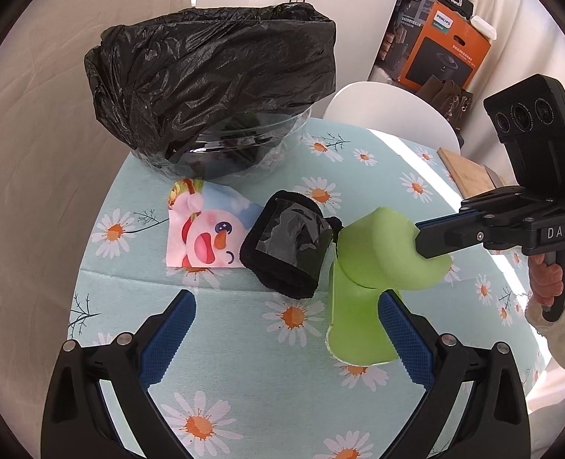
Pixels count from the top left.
Could you estimate how much farther pixel <394, 178> is from the camera than pixel <156, 169>? Roughly is fine. Use a full sentence.
Answer: Pixel <394, 178> is more remote from the camera than pixel <156, 169> by 5 in.
distance camera pixel <215, 123>
Roughly is fine. Tell me briefly.
Answer: The photo places pixel <215, 123> at a depth of 6 in.
How far into the scene is pixel <295, 293>, counting from the camera? Roughly is fine. Use a full sentence.
Answer: As far as I can tell, pixel <295, 293> is 7 in from the camera.
In this image, which is closer: pixel <171, 407> or pixel <309, 166>? Use a full sentence.
Answer: Of pixel <309, 166> and pixel <171, 407>, the one nearer the lens is pixel <171, 407>.
Estimate depth: pixel <207, 359>. Roughly is fine. Use a full sentence.
Answer: Relative to the camera, pixel <207, 359> sits at a depth of 6 in.
